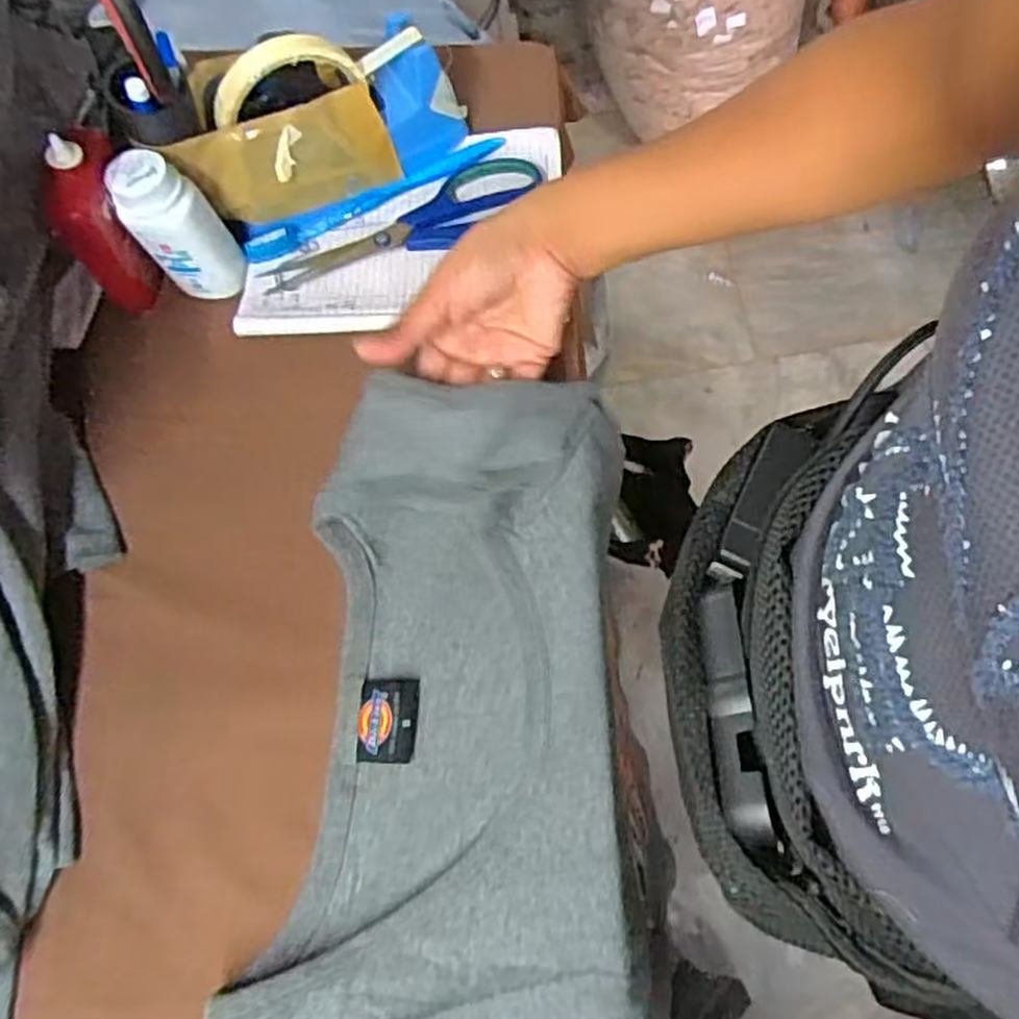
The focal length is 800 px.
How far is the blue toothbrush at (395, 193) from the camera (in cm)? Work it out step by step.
Edges: (244, 253), (501, 146)
True size parallel to the image plane ≈ 18.3 cm
Size in the image = √((501 − 244)² + (253 − 146)²) = 278 px
Distance from the camera = focal length × true size / size in the image = 800 × 18.3 / 278 = 52.7 cm
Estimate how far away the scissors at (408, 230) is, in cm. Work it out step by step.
Edges: (271, 292), (528, 161)
True size parallel to the image plane ≈ 18.7 cm
Size in the image = √((528 − 271)² + (292 − 161)²) = 288 px
Distance from the camera = focal length × true size / size in the image = 800 × 18.7 / 288 = 51.9 cm
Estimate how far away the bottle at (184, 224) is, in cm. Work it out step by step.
Edges: (116, 156), (239, 296)
True size parallel to the image plane ≈ 10.9 cm
Size in the image = √((239 − 116)² + (296 − 156)²) = 186 px
Distance from the camera = focal length × true size / size in the image = 800 × 10.9 / 186 = 46.9 cm
